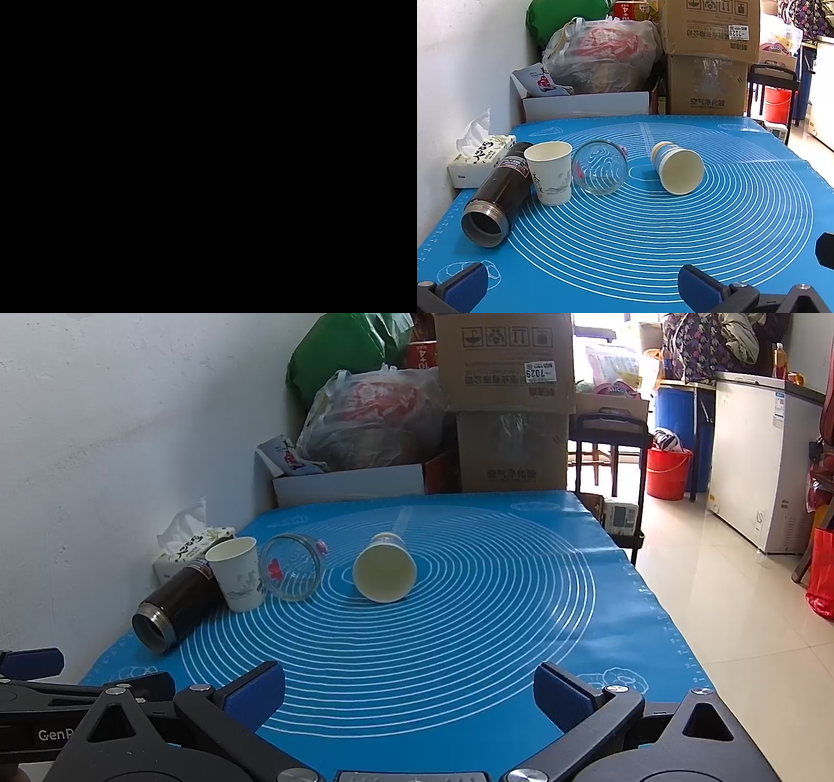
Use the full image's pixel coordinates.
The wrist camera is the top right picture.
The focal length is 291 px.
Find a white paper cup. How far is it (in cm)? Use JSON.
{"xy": [550, 173], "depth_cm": 37.5}
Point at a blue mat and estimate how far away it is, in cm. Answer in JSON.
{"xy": [623, 239], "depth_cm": 33.4}
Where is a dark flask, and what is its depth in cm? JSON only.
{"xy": [498, 200], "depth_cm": 32.8}
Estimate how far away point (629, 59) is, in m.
0.739
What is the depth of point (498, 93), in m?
0.652
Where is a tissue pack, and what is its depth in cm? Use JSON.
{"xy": [480, 159], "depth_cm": 44.7}
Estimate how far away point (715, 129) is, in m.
0.627
